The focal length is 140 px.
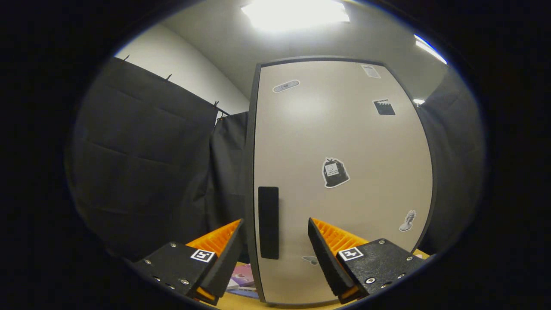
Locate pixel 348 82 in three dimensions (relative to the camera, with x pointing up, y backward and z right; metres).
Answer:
(0.189, -0.231, 0.158)

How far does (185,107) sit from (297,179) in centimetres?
105.2

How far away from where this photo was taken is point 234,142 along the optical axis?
3.552 feet

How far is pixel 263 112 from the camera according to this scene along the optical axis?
0.260 m

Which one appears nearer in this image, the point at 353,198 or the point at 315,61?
the point at 353,198

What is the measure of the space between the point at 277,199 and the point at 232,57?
2176 millimetres

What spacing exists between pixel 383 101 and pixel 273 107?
9.29 inches

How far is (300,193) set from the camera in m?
0.208

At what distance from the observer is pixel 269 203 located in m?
0.189

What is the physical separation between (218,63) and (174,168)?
1.821 meters

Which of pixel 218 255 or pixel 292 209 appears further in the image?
pixel 292 209

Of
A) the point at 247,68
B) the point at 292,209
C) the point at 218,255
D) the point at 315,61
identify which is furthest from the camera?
the point at 247,68

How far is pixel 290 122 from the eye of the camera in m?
0.241

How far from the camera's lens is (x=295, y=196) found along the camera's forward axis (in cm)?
20.8

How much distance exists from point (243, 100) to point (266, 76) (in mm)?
2347

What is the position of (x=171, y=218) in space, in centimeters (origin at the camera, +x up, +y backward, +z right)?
(-46.2, -64.6, -71.0)

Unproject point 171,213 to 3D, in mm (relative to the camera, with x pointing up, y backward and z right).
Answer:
(-421, -653, -703)

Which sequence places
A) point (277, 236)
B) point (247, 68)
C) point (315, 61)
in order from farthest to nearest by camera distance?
point (247, 68) → point (315, 61) → point (277, 236)

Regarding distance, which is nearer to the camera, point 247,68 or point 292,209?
point 292,209

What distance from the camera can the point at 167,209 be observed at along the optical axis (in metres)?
0.634

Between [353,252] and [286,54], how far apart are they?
2223 mm

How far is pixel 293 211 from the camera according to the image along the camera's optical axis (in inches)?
8.00

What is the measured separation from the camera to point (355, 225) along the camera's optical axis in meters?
0.172
